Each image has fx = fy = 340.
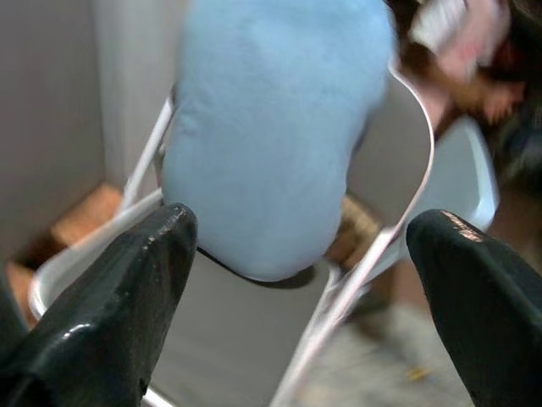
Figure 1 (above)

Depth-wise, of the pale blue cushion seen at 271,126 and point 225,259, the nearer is the pale blue cushion seen at 271,126.
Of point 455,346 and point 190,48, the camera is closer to point 455,346.
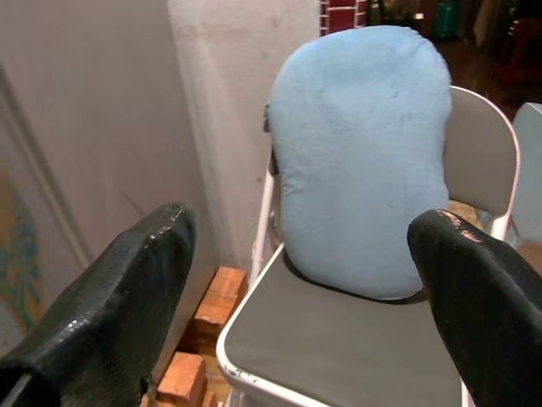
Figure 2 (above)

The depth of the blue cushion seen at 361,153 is 54.0 cm.
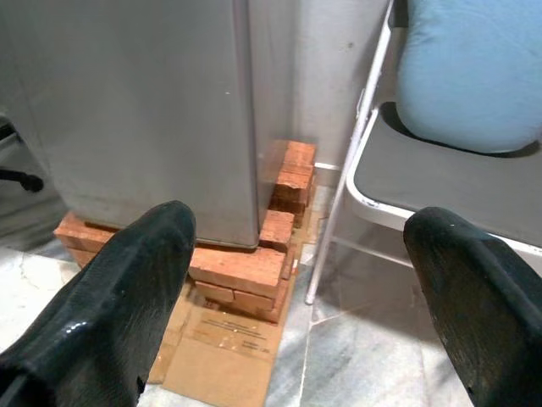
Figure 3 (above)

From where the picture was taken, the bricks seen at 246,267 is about 75.8 cm away.
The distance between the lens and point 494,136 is 63.4 cm.
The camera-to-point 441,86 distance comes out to 62.4 cm.
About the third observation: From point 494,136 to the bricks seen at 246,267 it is 55.7 cm.
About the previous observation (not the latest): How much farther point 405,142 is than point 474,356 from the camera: 45.0 cm.
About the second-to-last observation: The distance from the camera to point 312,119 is 55.8 cm.
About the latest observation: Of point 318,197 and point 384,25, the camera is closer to point 384,25.
